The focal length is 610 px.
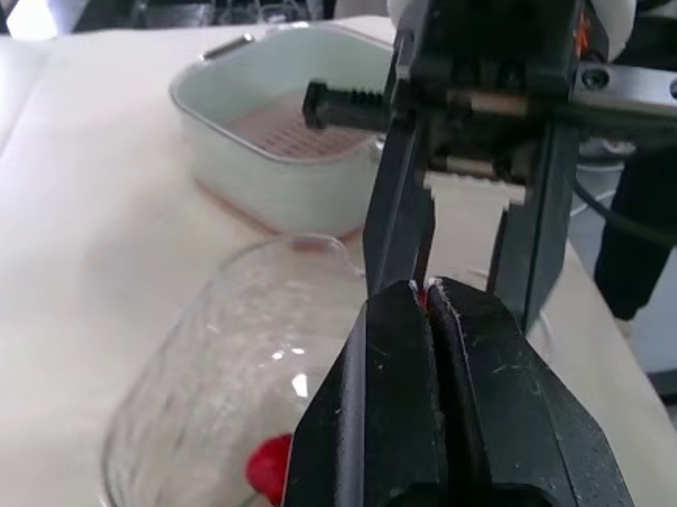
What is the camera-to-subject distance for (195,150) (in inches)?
15.26

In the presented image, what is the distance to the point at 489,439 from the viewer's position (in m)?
0.060

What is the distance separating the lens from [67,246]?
1.297 ft

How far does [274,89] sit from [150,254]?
16.9cm

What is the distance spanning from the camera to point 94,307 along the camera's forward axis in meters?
0.356

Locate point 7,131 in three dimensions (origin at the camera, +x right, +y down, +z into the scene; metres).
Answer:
(-0.263, -0.097, 0.497)

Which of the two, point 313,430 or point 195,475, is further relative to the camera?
point 195,475

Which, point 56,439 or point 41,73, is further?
point 41,73

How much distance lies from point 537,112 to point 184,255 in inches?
10.99

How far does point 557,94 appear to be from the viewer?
5.42 inches

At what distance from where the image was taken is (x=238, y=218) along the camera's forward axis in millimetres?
405

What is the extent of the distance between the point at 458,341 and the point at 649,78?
102 millimetres

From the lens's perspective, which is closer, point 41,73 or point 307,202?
point 307,202

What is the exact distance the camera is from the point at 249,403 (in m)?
0.308

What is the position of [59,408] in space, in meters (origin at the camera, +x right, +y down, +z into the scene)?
(-0.138, 0.077, 0.309)

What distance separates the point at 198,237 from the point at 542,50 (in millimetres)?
291

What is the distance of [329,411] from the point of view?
68mm

